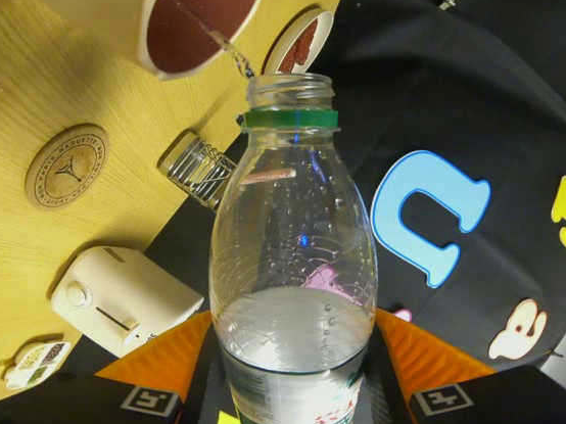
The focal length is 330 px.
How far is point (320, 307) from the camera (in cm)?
9.5
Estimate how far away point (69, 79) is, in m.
0.19
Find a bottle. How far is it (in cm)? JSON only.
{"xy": [291, 272], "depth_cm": 9.5}
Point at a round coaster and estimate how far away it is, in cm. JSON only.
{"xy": [59, 175], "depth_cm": 23.4}
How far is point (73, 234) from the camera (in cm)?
30.6
